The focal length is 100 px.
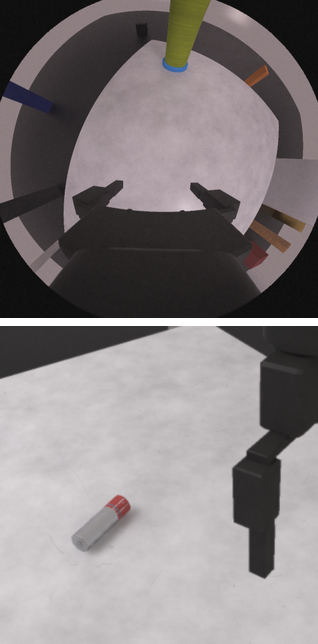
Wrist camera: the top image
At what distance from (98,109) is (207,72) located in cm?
40.5

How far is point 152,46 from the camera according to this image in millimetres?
259

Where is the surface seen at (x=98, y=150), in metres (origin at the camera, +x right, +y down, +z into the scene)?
(-0.174, -0.025, 0.267)

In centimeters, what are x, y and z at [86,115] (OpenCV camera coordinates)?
(-77.4, -46.4, 86.9)

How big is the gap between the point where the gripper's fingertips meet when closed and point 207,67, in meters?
0.459

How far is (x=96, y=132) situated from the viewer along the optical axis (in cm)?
26.6

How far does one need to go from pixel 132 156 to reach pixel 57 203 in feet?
5.344

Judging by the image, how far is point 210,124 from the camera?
27.4 centimetres

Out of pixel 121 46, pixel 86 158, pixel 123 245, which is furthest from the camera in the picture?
pixel 121 46

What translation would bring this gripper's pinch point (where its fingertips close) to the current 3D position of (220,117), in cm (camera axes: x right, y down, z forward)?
(19.8, -17.2, 12.0)

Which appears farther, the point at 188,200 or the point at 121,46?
the point at 121,46

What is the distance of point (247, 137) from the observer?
279 millimetres

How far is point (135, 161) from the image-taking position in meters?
0.271

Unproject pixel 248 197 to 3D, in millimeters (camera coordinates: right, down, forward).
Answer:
(355, 151, 286)

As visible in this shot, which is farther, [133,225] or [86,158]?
[86,158]

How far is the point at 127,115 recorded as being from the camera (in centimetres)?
26.7

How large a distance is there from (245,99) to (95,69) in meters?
1.628

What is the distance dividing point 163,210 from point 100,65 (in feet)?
5.608

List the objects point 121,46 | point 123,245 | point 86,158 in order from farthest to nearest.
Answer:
point 121,46 > point 86,158 > point 123,245

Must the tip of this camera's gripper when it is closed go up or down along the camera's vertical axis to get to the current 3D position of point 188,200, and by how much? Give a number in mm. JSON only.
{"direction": "down", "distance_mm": 80}

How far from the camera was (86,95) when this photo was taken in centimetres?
85.9

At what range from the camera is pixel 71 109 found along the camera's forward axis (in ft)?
2.813

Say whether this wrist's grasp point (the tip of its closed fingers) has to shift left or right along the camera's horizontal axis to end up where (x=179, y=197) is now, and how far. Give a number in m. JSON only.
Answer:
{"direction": "right", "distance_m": 0.060}

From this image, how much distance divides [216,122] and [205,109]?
5.0cm

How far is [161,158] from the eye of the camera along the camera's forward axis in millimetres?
273

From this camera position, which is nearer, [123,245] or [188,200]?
[123,245]

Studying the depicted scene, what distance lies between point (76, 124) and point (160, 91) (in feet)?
3.658
